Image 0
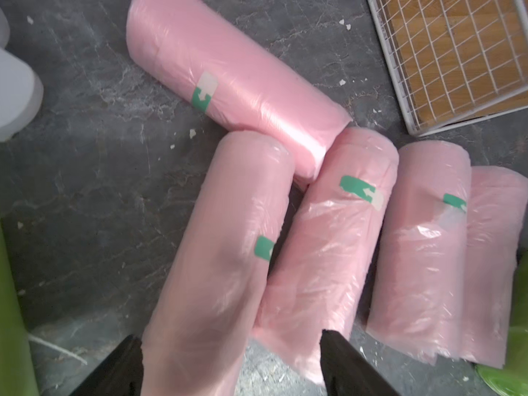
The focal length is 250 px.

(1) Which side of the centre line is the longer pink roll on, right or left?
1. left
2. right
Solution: 2
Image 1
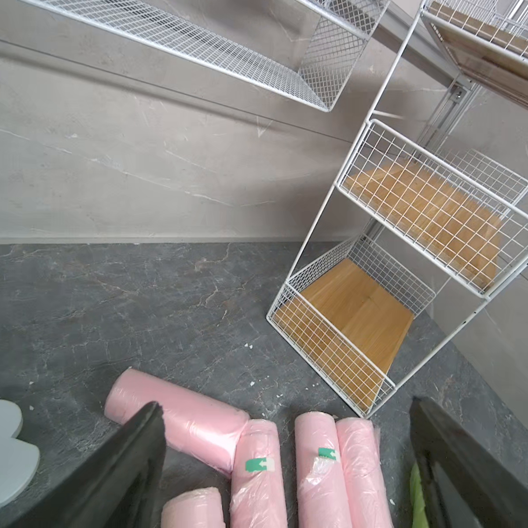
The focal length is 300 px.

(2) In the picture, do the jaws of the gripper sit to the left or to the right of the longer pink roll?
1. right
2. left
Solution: 2
